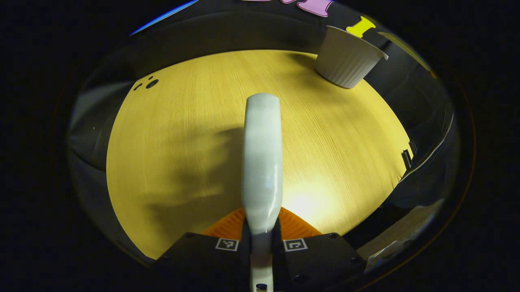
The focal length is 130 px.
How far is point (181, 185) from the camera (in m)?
0.183
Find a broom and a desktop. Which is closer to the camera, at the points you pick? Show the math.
Broom: pixel (262, 158), depth ≈ 10.8 cm
Desktop: pixel (337, 134), depth ≈ 25.2 cm
Compare the depths: 10.8 < 25.2
Closer to the camera: broom
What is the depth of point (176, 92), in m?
0.256
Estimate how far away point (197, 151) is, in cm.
20.9
